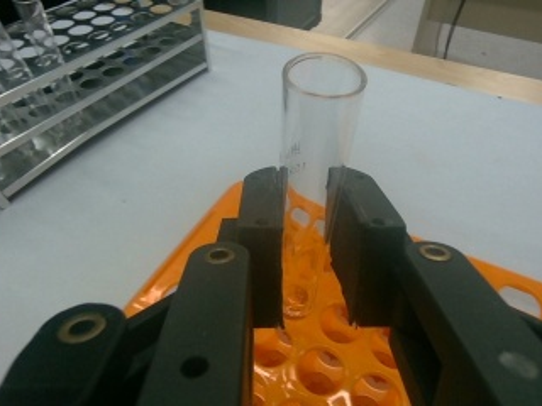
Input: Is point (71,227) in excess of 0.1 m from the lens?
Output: yep
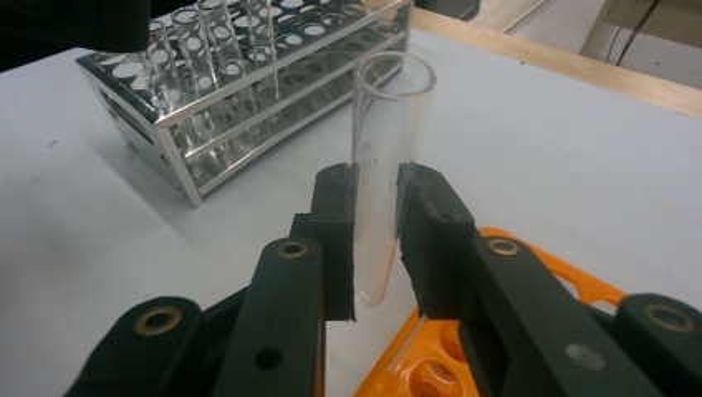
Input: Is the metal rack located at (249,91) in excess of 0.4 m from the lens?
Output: nope
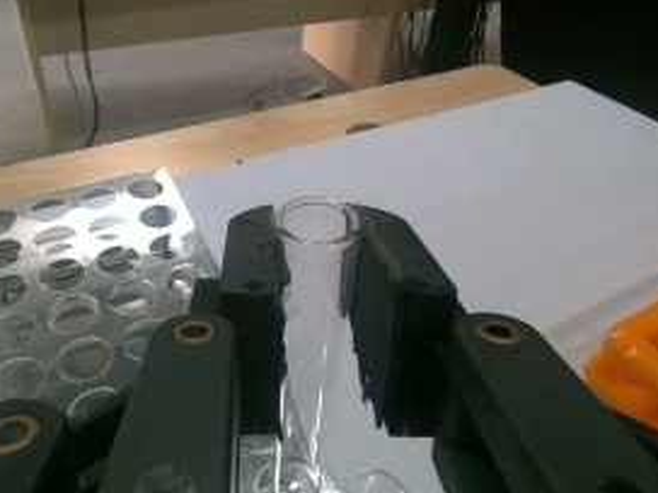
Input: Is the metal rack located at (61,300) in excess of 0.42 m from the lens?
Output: nope
